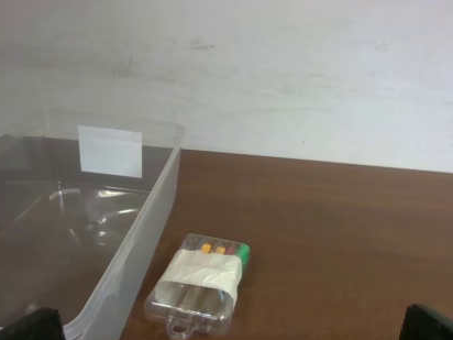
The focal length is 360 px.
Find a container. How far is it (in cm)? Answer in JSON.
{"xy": [191, 300], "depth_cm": 31.9}
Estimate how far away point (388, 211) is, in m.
0.509
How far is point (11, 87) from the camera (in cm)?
58.0
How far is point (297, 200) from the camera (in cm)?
51.1
